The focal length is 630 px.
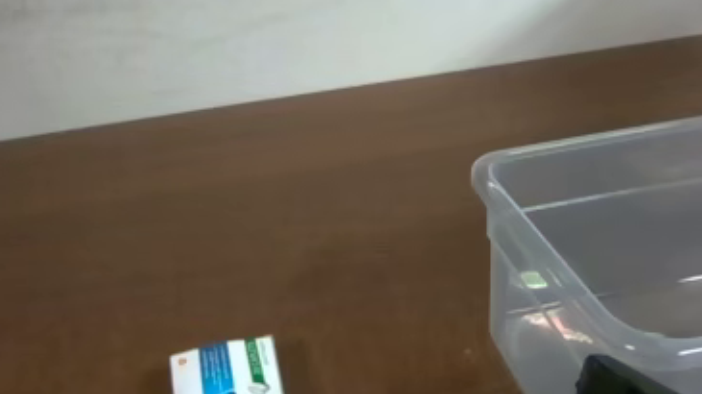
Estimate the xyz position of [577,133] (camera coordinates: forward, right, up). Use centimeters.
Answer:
(52.2, 18.0, 5.1)

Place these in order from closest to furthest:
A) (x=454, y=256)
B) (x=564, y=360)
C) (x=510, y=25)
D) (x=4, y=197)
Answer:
(x=564, y=360) → (x=454, y=256) → (x=4, y=197) → (x=510, y=25)

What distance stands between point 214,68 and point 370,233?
0.262 meters

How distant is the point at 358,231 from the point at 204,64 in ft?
0.849

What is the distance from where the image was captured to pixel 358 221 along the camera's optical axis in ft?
1.411

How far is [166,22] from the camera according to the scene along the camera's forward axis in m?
0.548

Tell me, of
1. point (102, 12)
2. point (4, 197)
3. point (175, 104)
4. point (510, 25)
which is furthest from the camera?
point (510, 25)

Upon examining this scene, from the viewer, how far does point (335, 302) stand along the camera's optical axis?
36.4 cm

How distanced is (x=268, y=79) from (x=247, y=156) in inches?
4.61

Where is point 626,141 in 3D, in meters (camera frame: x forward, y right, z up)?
(0.308, 0.128, 0.027)

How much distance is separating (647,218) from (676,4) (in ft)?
1.406

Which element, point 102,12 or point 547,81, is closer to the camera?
point 102,12

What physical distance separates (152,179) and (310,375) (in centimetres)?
24.3

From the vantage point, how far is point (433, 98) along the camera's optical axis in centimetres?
59.5

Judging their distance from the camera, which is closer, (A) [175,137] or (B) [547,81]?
(A) [175,137]

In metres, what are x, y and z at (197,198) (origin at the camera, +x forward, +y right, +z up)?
(0.464, -0.117, -0.001)

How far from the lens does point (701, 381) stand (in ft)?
0.683

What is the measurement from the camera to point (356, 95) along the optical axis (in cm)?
60.9

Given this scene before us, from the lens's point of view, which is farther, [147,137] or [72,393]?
[147,137]

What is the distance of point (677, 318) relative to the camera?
34.5cm

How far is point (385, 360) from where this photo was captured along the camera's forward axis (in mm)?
327

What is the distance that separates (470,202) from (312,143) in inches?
5.98

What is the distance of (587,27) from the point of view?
2.149 ft
